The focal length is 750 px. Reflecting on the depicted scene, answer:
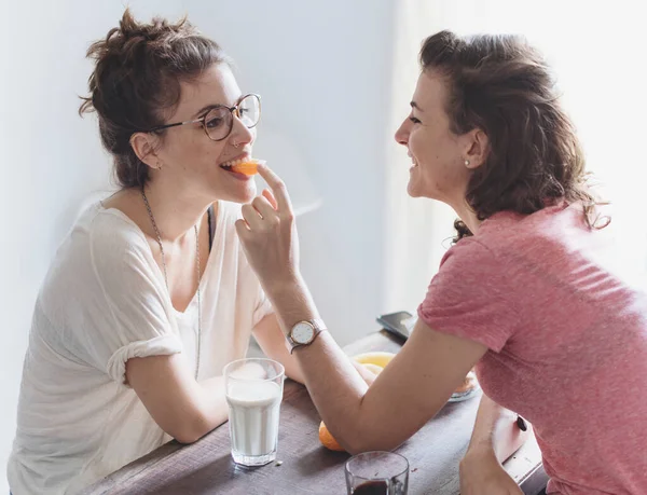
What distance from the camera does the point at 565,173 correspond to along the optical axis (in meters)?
1.14

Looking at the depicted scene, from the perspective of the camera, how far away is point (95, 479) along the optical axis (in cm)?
138

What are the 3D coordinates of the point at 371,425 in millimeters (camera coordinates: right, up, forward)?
(69, -257, 1091)

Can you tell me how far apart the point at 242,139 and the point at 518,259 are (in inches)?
26.0

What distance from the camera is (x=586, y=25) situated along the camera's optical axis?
5.99 feet

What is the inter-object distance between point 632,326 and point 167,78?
92cm

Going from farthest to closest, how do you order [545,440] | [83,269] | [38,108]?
[38,108], [83,269], [545,440]

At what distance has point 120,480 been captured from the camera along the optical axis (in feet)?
3.66

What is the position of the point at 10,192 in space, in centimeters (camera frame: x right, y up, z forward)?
(-92, 16, 223)

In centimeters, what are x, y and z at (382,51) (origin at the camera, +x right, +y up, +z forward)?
(18, 60, 232)

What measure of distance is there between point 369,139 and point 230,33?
73 centimetres

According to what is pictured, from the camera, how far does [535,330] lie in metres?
1.01

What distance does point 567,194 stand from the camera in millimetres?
1147

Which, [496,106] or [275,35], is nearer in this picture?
[496,106]

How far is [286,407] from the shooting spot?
4.36 feet

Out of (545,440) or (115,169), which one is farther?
(115,169)

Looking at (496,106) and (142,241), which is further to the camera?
(142,241)

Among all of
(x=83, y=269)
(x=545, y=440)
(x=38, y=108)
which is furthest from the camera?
(x=38, y=108)

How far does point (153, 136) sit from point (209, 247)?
0.27 metres

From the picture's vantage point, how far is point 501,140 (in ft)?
3.66

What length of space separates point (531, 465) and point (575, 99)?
3.36 ft

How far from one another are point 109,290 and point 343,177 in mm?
1334

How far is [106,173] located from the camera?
258 centimetres
